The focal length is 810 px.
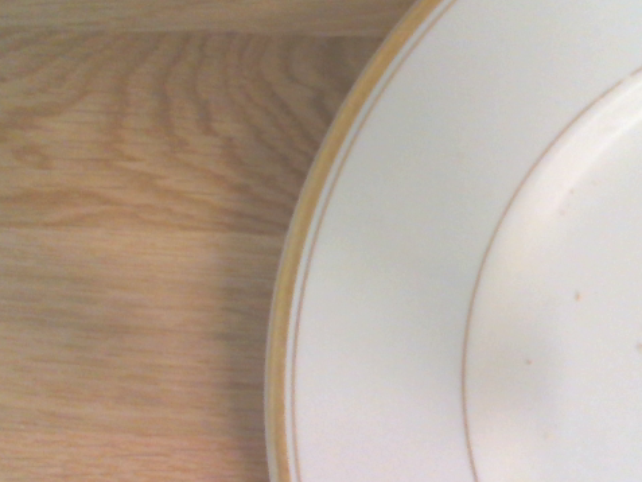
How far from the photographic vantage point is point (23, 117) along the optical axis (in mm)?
210

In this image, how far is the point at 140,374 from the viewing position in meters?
0.206

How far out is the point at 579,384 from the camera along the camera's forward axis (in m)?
0.191

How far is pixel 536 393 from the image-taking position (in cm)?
19.0

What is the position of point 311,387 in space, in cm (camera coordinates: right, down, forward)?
(-0.2, 3.2, 18.0)

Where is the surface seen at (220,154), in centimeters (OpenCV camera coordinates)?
(-2.6, -2.2, 20.7)

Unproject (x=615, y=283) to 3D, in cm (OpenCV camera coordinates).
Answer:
(6.9, 1.0, 19.2)

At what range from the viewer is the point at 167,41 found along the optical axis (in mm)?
209

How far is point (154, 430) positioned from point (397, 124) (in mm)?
96

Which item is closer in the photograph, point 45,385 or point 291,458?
point 291,458

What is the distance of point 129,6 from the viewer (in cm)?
21.0

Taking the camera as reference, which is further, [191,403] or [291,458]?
[191,403]

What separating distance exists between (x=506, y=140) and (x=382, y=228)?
3.5 cm

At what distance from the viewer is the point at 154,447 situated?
0.205 meters

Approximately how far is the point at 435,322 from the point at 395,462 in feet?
0.106

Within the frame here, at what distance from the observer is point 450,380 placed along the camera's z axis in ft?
0.607

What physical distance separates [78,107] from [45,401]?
75mm

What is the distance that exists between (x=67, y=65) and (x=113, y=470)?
10.3cm

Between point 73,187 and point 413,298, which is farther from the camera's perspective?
point 73,187

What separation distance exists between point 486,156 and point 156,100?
0.085 meters

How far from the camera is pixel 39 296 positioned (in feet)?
0.682
